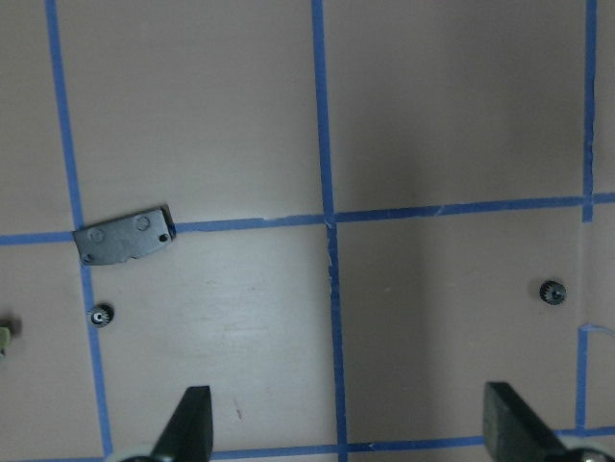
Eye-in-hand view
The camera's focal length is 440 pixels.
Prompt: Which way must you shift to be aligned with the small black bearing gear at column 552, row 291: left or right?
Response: From what I can see, right.

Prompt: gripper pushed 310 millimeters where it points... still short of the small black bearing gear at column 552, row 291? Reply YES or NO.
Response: NO

